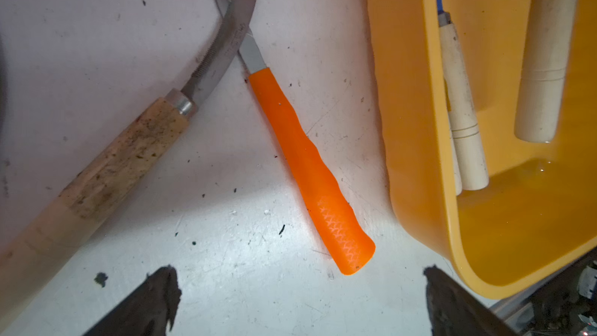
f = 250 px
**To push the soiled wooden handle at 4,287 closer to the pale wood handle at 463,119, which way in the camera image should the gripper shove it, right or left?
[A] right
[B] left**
A

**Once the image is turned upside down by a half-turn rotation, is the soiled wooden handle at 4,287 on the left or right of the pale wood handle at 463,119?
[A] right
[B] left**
A

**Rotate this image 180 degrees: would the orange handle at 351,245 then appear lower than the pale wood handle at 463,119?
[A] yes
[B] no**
B

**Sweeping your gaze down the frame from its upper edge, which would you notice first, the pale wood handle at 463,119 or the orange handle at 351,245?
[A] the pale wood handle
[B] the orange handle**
A

